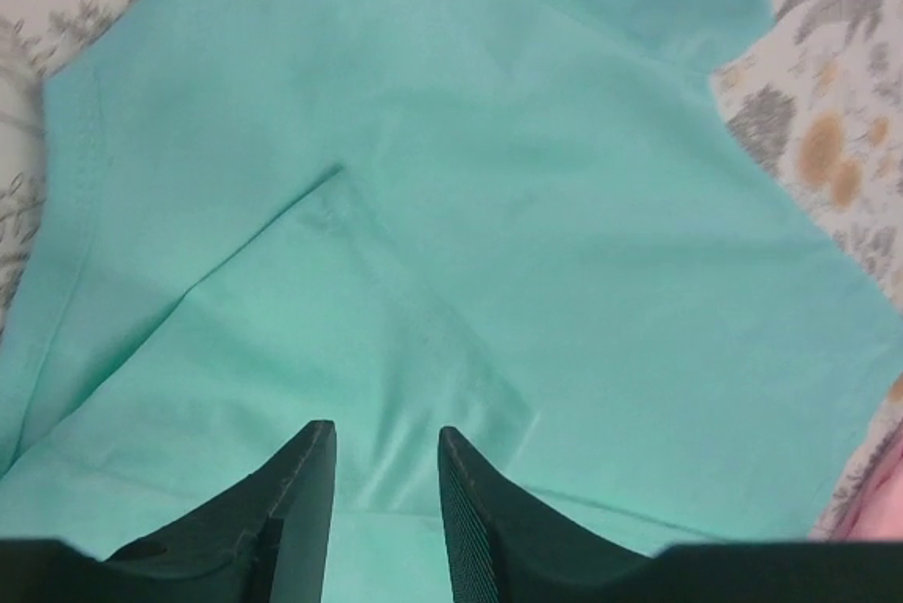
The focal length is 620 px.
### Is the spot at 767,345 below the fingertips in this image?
no

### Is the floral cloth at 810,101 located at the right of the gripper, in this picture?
yes

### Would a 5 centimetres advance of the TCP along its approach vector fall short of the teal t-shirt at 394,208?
yes

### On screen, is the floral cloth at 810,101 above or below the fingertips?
above

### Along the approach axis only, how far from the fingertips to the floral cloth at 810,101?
24.2 centimetres

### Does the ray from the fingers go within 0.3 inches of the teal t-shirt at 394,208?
no

